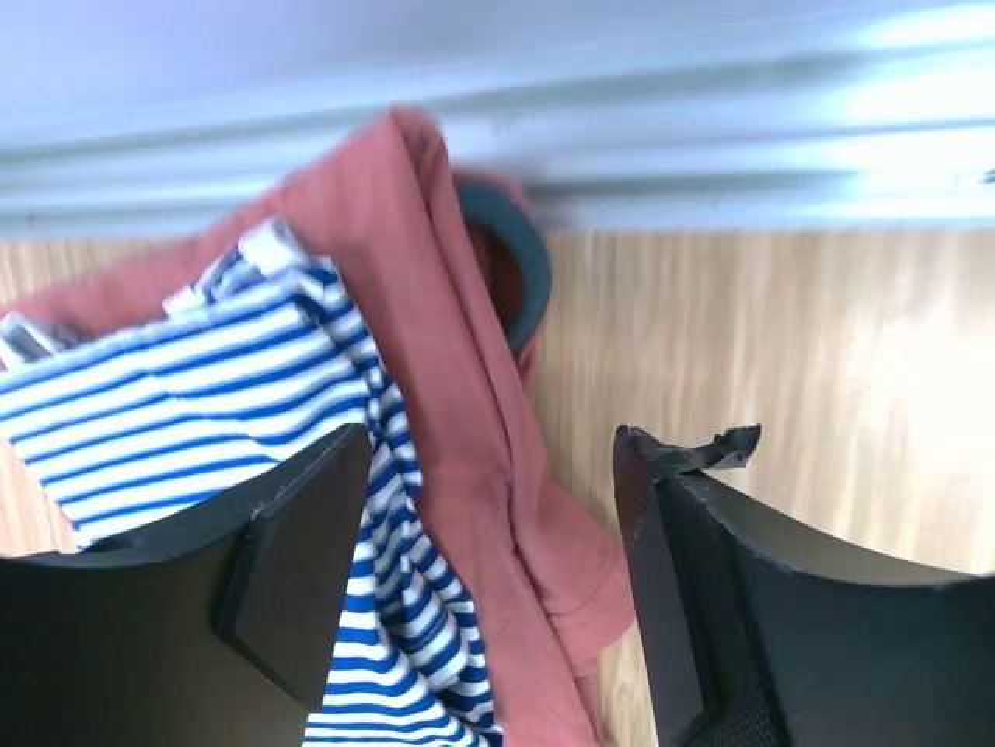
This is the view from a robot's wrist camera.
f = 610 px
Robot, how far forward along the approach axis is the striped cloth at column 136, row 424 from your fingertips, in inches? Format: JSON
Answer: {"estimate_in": 1.6}
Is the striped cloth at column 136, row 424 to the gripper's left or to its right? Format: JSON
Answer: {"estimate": "left"}
